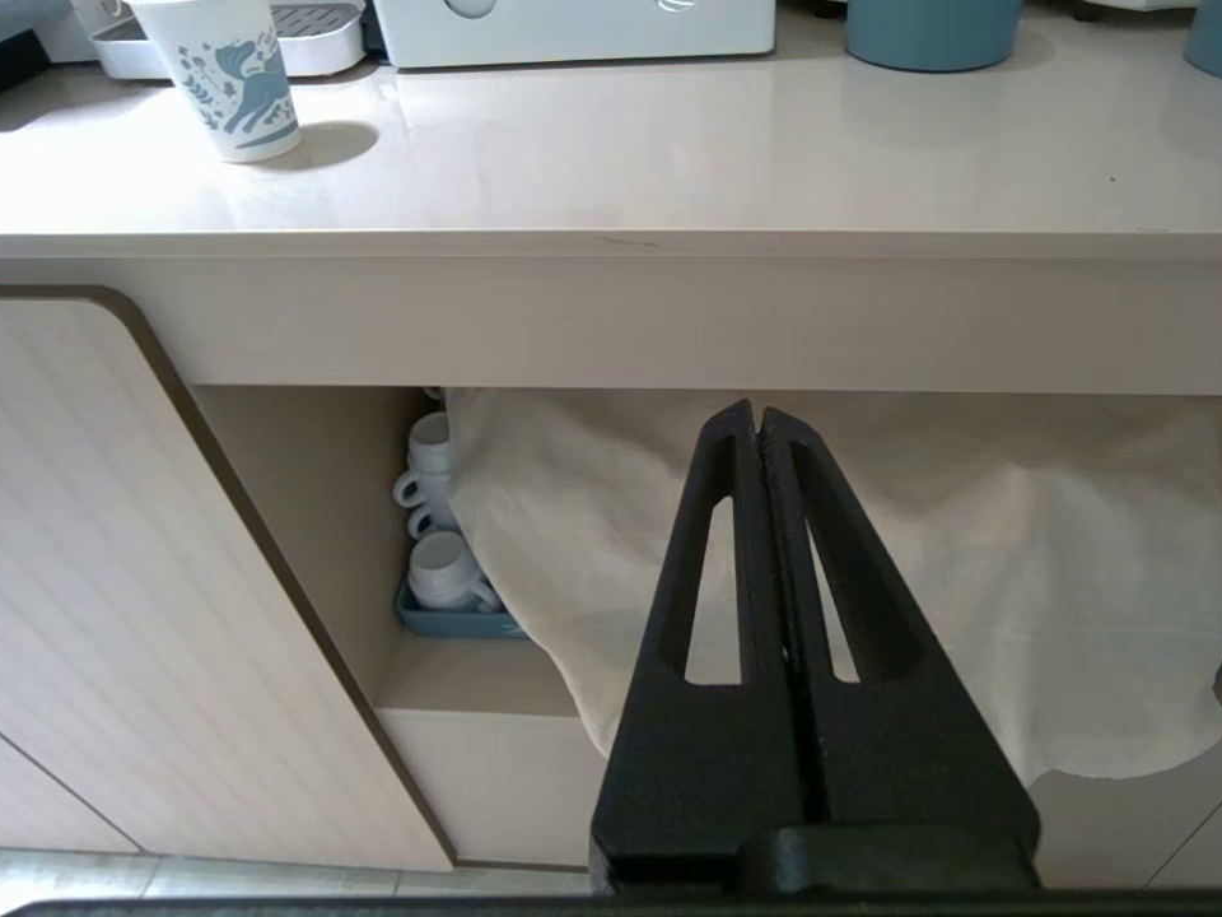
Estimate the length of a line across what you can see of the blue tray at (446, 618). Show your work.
Physical span ≈ 12.5 cm
Edges: (394, 602), (512, 639)
Apparent span = √((512 − 394)² + (639 − 602)²) = 124 px
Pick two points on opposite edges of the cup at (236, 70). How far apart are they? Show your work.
Physical span ≈ 5.9 cm
Edges: (177, 85), (281, 60)
Apparent span = √((281 − 177)² + (85 − 60)²) = 107 px
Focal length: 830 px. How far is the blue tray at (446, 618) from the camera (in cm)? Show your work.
Distance from the camera = focal length × physical span ÷ apparent span = 830 × 12.5 ÷ 124 = 83.7 cm
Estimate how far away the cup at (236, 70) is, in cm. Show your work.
Distance from the camera = focal length × physical span ÷ apparent span = 830 × 5.9 ÷ 107 = 45.8 cm
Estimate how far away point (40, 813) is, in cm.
103.7
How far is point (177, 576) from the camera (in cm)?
65.6
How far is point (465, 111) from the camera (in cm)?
56.2
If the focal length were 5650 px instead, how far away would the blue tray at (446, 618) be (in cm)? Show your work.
Distance from the camera = focal length × physical span ÷ apparent span = 5650 × 12.5 ÷ 124 = 569.6 cm
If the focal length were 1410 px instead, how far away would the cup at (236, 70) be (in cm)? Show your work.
Distance from the camera = focal length × physical span ÷ apparent span = 1410 × 5.9 ÷ 107 = 77.7 cm
